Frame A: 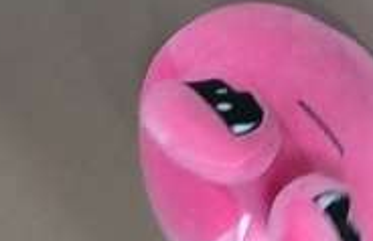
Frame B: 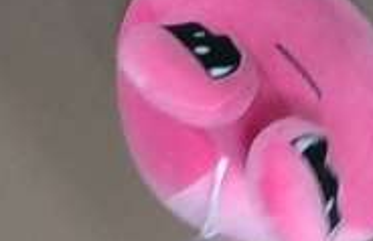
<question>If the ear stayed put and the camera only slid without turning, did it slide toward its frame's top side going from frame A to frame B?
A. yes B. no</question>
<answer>B</answer>
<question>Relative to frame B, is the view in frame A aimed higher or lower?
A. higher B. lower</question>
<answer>A</answer>
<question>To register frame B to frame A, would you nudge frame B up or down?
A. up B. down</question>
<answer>B</answer>
